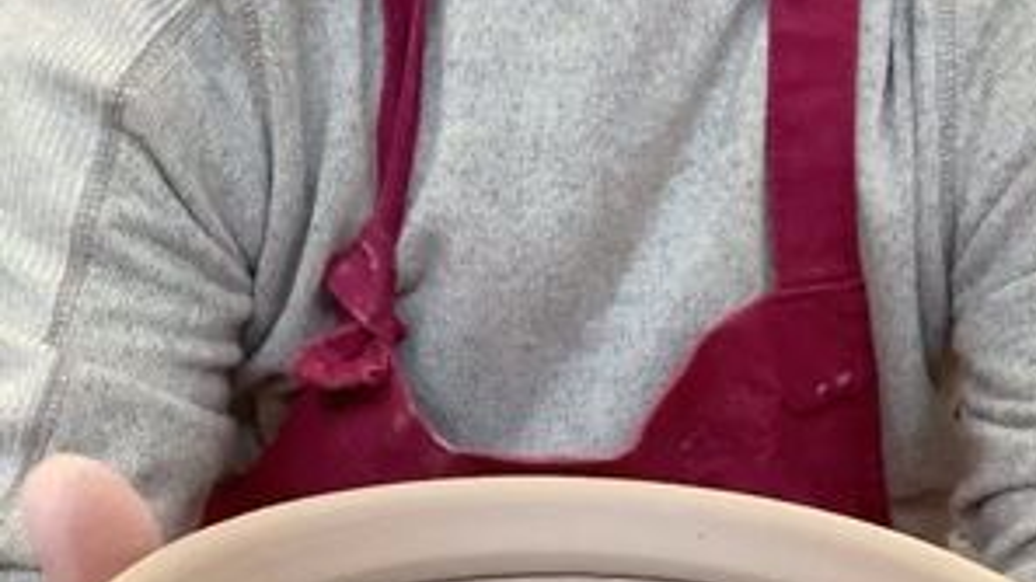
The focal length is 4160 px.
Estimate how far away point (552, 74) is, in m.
1.263
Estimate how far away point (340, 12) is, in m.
1.258
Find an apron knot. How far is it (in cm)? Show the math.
Position in the image: (364, 318)
Opposite edges: (340, 388), (378, 235)
Size in the image = √((378 − 340)² + (388 − 235)²) = 158 px
Actual size ≈ 4.8 cm
Distance = focal length × actual size ÷ size in the image = 4160 × 4.8 ÷ 158 = 126.4 cm
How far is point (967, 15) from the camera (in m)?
1.287
